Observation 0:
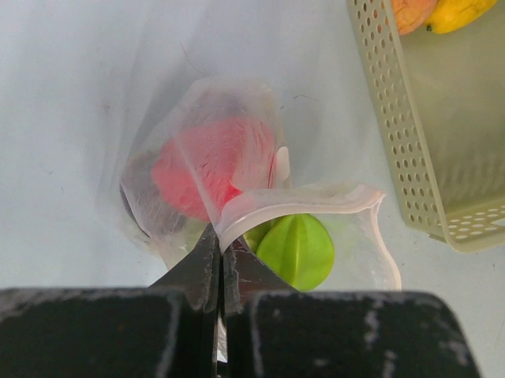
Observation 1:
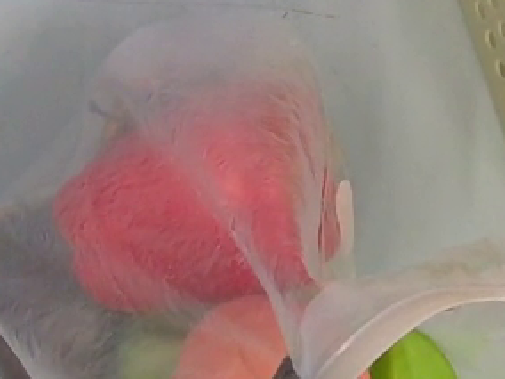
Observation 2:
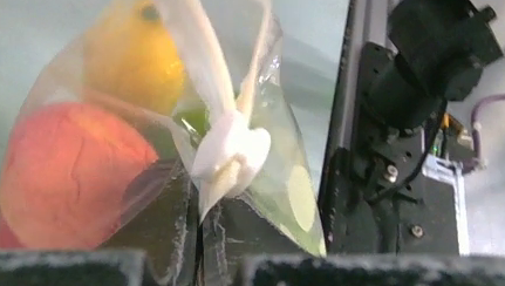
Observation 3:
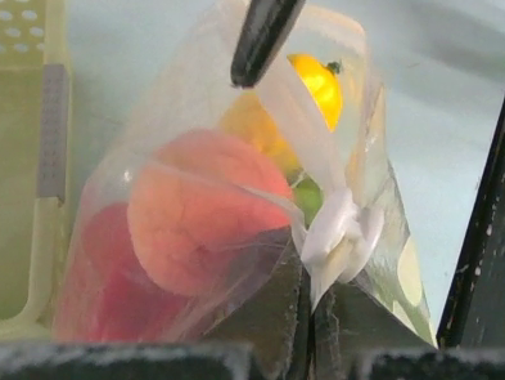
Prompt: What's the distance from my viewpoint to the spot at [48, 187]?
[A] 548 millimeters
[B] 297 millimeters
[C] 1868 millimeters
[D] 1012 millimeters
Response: B

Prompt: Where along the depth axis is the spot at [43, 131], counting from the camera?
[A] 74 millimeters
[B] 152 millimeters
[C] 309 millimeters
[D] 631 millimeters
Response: C

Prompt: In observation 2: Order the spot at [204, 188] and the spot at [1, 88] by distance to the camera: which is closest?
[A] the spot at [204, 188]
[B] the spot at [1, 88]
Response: A

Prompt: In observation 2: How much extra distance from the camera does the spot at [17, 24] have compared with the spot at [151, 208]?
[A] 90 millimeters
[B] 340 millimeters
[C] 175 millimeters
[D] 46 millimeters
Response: B

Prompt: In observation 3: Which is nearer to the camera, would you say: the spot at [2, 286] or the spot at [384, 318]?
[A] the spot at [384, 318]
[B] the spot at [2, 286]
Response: A

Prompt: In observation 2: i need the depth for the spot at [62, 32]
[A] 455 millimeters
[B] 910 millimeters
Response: A

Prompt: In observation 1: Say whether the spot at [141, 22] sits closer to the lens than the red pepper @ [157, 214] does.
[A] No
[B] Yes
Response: A

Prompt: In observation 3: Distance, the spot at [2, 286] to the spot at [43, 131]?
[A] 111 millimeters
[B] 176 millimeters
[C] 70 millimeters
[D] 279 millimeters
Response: A

